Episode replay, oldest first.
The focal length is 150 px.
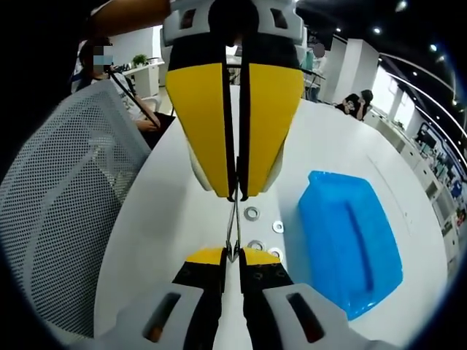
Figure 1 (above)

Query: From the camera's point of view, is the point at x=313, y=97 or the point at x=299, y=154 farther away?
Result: the point at x=313, y=97
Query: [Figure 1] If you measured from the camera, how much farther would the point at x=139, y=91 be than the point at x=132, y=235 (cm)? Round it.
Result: 232cm
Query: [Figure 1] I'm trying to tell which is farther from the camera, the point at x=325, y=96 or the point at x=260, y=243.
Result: the point at x=325, y=96
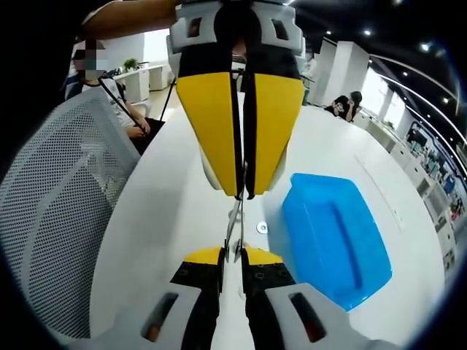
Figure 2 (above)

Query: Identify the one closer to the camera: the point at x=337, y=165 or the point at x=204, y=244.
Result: the point at x=204, y=244
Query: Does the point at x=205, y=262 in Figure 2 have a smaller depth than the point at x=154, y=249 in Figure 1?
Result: yes
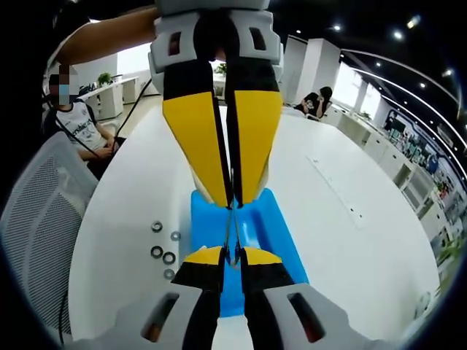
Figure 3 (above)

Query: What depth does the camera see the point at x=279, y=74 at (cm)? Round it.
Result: 7cm
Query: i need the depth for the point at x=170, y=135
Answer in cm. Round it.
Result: 43cm
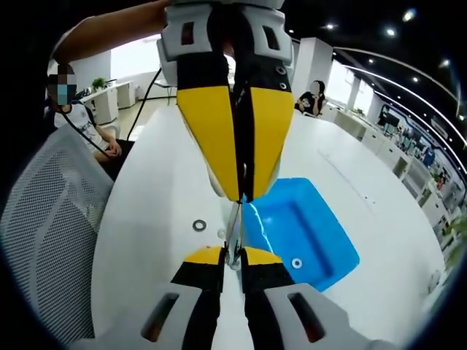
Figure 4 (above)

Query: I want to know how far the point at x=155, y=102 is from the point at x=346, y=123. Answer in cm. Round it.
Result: 453cm
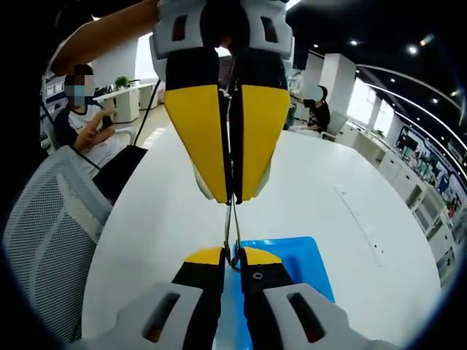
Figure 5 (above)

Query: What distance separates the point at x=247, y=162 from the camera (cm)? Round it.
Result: 6cm
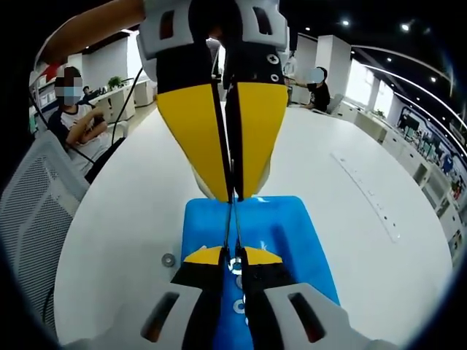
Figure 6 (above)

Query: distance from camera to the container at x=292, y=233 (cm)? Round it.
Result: 16cm
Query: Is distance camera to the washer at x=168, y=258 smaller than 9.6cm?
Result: no
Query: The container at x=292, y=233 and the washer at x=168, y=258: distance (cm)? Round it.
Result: 14cm
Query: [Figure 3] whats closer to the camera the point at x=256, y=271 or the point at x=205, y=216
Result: the point at x=256, y=271
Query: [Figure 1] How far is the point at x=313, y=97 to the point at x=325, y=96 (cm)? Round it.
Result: 223cm
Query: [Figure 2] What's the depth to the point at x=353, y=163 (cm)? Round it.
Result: 35cm
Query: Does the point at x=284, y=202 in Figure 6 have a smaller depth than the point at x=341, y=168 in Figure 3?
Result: yes
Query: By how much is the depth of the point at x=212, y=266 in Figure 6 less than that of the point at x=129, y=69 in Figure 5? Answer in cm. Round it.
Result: 283cm
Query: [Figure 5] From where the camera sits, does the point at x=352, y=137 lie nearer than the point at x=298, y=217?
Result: no
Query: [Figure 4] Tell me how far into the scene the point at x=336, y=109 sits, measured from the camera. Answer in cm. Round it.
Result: 235cm
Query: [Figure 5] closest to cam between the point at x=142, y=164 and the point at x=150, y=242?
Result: the point at x=150, y=242
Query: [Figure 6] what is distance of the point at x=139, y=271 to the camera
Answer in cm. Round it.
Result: 12cm
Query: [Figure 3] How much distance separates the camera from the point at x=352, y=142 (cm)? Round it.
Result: 75cm
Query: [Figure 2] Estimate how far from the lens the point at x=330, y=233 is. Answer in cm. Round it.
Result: 18cm
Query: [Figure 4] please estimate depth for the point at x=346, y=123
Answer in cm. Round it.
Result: 231cm
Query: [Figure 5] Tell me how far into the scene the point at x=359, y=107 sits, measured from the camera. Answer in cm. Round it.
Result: 336cm
